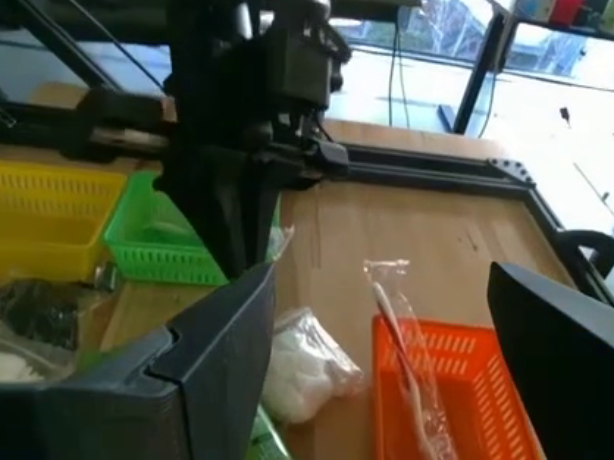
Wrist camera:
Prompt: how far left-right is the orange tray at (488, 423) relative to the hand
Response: 0.102m to the right

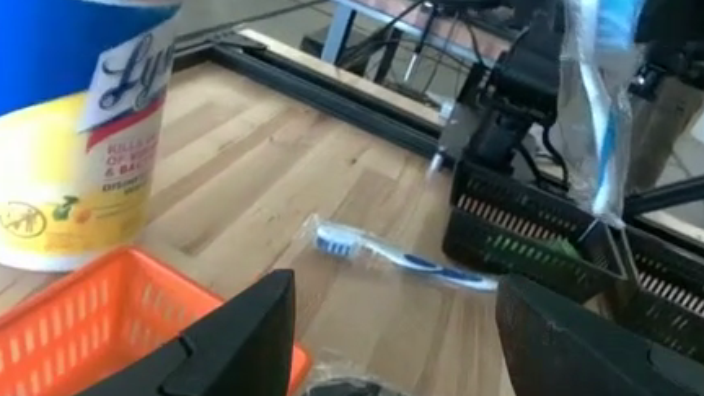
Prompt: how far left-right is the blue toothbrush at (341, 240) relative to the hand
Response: 0.018m to the left

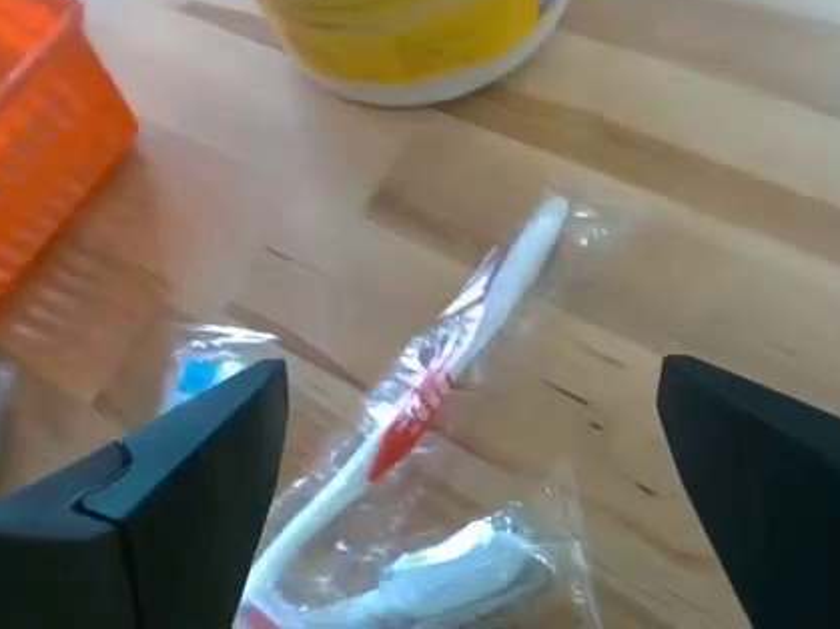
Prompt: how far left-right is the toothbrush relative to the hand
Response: 0.019m to the left

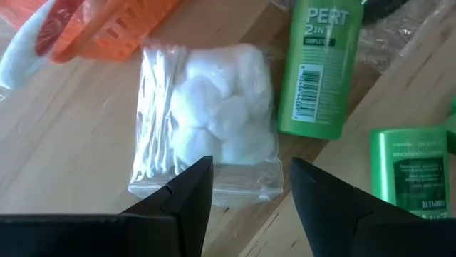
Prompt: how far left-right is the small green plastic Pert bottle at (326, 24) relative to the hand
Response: 0.044m to the right

